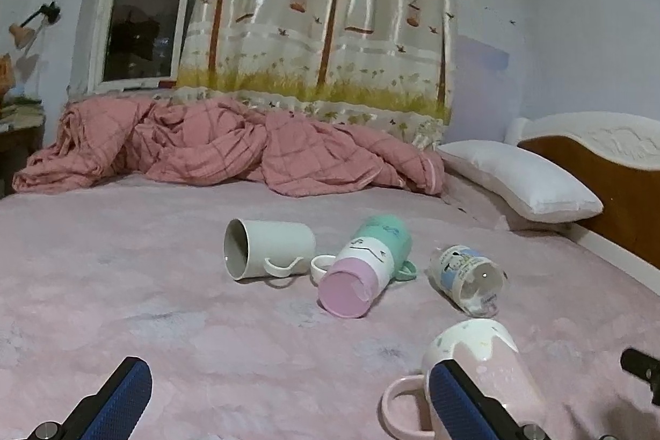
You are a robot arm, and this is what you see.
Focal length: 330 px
In image coordinates, is the white mug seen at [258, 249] located right or left of the white pillow seen at [538, 188]?
=> left
At a 10cm opening, is the white mug narrow enough for the gripper fingers?
=> yes
From the camera's point of view, does the white pillow seen at [538, 188] need to move closer or farther to get to the white mug?
=> closer
